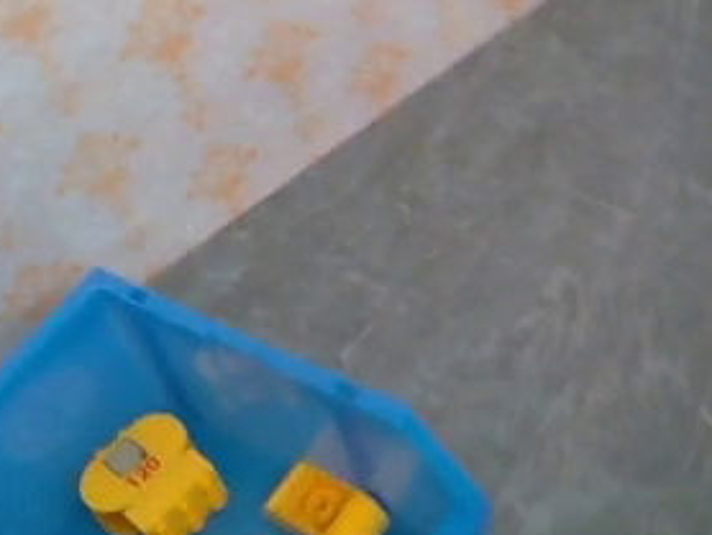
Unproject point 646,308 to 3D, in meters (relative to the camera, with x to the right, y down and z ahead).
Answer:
(0.178, 0.025, 0.608)

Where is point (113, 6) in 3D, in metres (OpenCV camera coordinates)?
(-0.141, -0.153, 0.590)

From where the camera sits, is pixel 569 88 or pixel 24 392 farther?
pixel 569 88

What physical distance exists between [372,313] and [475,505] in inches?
7.40

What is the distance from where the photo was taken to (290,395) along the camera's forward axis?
50.7cm

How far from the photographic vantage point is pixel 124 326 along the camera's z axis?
0.57 m

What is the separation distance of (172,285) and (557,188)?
269 mm

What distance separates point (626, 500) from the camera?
535 mm

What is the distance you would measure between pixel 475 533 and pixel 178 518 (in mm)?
164

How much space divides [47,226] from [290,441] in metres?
0.22

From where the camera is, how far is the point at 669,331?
0.59m

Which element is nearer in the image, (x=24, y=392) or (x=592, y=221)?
(x=24, y=392)

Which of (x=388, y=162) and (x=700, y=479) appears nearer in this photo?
(x=700, y=479)

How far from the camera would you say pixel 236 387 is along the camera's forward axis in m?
0.54

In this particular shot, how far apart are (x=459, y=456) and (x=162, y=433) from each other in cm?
16.4

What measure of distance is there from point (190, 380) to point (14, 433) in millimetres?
93

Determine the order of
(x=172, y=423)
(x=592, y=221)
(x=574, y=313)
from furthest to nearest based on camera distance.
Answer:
(x=592, y=221)
(x=574, y=313)
(x=172, y=423)

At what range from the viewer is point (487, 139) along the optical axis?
728 millimetres

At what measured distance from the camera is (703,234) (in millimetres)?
636

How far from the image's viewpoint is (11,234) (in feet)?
2.07

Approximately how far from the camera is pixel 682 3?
0.79m

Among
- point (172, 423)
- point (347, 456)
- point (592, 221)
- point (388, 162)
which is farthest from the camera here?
point (388, 162)

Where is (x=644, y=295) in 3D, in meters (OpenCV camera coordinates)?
(0.178, 0.017, 0.614)
